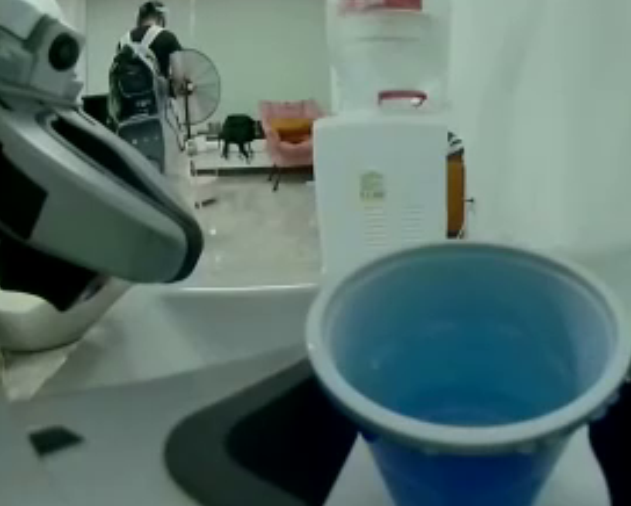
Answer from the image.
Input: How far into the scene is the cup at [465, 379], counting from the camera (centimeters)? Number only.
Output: 12.2
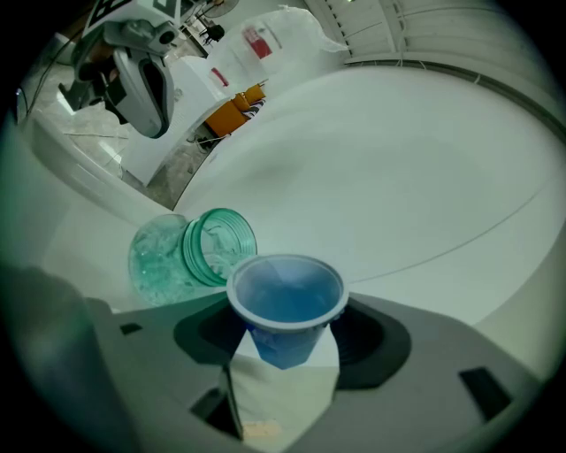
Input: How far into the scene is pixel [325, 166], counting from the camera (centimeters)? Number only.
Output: 26.9
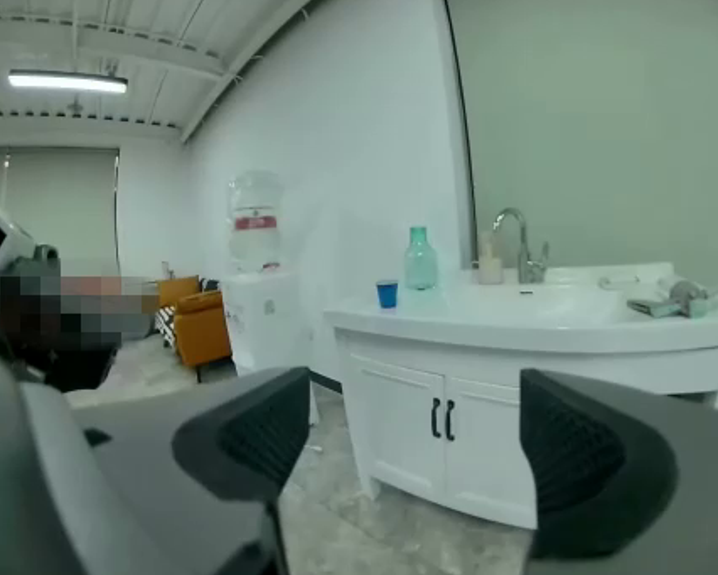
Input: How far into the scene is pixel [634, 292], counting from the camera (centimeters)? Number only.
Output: 47.1
